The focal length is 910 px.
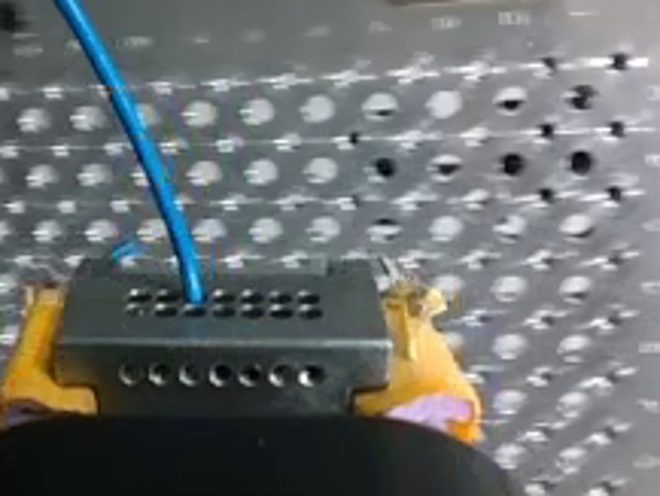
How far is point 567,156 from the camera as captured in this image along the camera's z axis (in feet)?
0.988

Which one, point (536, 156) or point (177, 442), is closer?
point (177, 442)

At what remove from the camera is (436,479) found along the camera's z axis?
8.2 centimetres

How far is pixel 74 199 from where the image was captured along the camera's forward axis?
32.1cm

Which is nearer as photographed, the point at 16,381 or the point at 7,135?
the point at 16,381

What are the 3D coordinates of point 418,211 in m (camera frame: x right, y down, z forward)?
(0.029, -0.012, 0.310)

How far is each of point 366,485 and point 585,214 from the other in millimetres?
240

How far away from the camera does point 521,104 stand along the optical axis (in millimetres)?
298

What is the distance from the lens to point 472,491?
0.082 meters

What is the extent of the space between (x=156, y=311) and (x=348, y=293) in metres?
0.027

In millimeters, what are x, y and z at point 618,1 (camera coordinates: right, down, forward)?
(86, -74, 289)

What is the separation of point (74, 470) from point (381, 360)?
0.051 meters

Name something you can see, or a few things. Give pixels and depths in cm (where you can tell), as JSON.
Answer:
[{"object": "grey connector", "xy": [217, 333], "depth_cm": 11.9}, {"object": "blue cable", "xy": [107, 86]}]

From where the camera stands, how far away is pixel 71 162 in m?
0.318

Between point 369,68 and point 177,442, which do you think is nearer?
point 177,442

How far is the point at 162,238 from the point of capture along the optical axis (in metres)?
0.321

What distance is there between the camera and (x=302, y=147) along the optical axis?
0.309m

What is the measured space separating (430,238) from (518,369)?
2.14 inches
